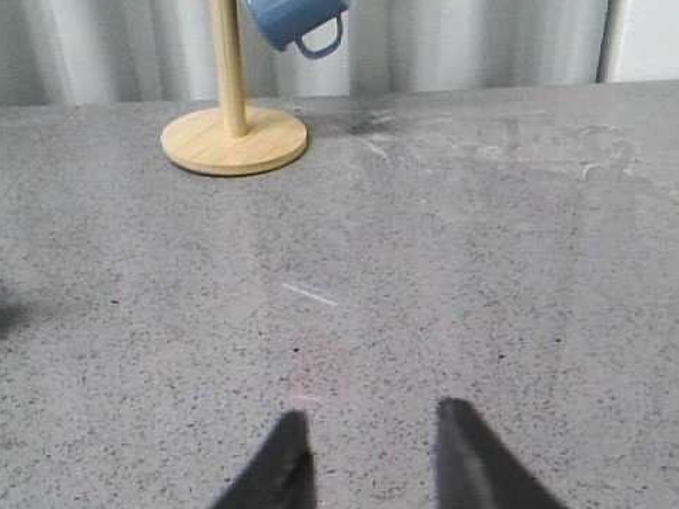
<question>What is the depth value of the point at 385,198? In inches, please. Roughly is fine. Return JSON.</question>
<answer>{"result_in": 21}</answer>
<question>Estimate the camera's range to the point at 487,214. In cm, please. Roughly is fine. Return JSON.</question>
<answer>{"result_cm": 52}</answer>
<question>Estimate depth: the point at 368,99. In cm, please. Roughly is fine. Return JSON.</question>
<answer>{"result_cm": 73}</answer>
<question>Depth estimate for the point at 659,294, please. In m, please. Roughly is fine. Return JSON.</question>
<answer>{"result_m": 0.42}</answer>
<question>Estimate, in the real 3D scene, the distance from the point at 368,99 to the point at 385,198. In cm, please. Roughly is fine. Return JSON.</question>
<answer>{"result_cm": 22}</answer>
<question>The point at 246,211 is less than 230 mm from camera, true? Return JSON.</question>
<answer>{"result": false}</answer>
